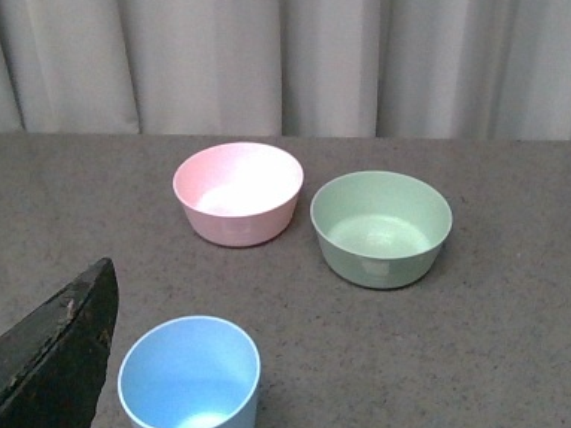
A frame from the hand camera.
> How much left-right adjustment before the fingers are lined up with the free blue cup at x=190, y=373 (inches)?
3.0 in left
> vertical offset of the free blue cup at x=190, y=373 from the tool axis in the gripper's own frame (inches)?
9.5 in down
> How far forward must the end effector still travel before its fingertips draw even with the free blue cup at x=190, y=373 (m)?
0.173 m
